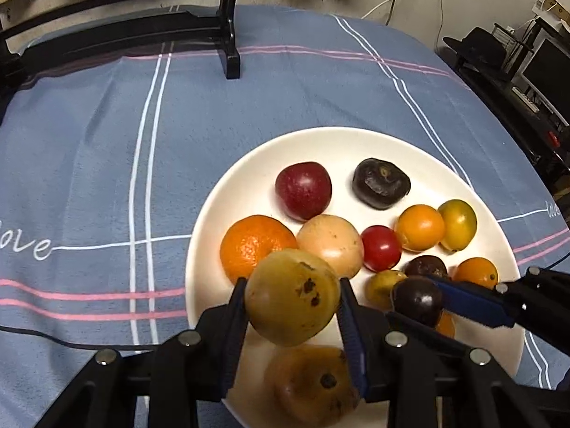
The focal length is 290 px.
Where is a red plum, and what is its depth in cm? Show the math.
Location: (304, 191)
Edge pixels: (278, 203), (330, 177)
Span in the image = √((330 − 278)² + (203 − 177)²) = 58 px
True span ≈ 3.8 cm
Depth = focal length × true span ÷ span in the image = 290 × 3.8 ÷ 58 = 19.0 cm
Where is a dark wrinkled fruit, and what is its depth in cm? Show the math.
Location: (381, 184)
Edge pixels: (356, 167), (400, 200)
Span in the image = √((400 − 356)² + (200 − 167)²) = 55 px
True span ≈ 4.3 cm
Depth = focal length × true span ÷ span in the image = 290 × 4.3 ÷ 55 = 22.7 cm
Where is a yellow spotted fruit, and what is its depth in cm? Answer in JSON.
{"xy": [292, 298], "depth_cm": 9.1}
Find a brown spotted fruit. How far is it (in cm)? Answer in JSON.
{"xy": [313, 384], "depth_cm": 11.7}
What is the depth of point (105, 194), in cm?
18.8
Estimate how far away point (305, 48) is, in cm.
36.2
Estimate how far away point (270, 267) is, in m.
0.098
